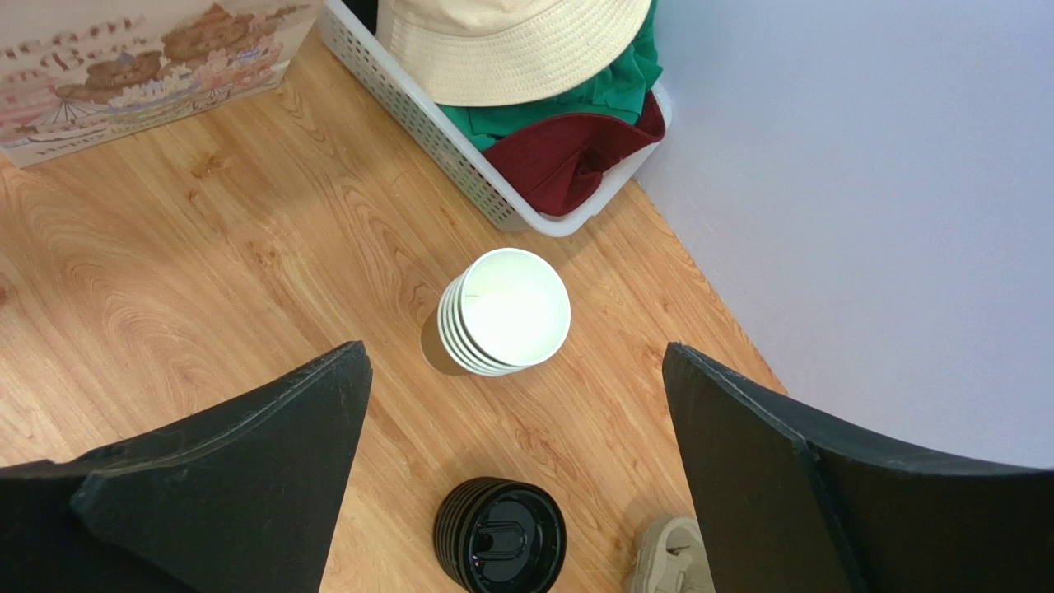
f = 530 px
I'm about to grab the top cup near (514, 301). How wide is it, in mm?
The top cup near (514, 301): about 90 millimetres.
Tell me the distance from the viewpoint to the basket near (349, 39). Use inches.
About 18.6 inches from the camera.
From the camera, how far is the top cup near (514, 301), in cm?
About 40.3 centimetres.
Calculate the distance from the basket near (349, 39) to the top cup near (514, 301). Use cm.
About 28.6 centimetres, straight-line.
